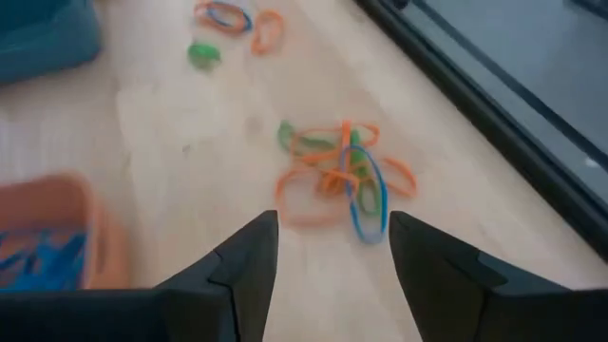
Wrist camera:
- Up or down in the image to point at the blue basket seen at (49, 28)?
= up
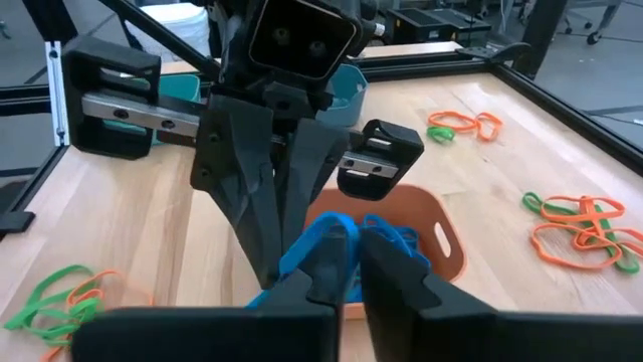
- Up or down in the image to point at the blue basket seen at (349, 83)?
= up
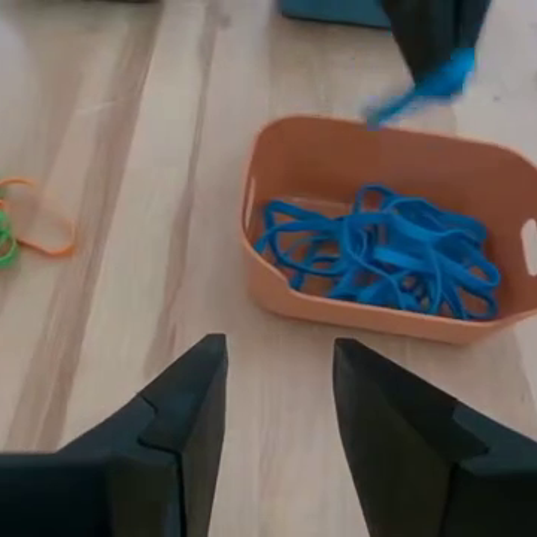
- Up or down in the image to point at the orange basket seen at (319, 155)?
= up
